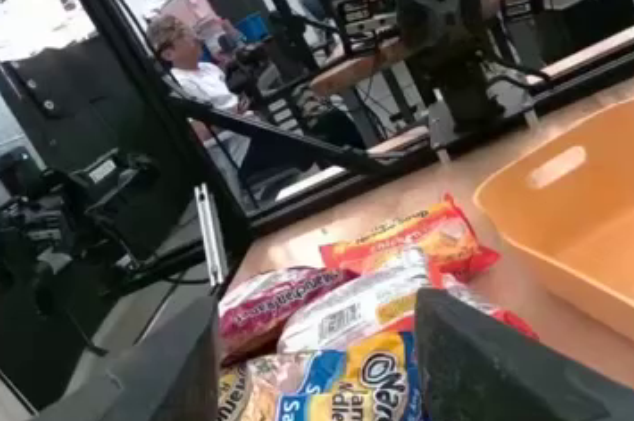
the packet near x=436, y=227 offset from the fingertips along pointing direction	14.4 inches
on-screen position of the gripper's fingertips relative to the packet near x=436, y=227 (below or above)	Below
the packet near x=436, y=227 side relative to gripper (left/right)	Right
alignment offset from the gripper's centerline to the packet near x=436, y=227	5.5 inches to the right / 4.7 inches down
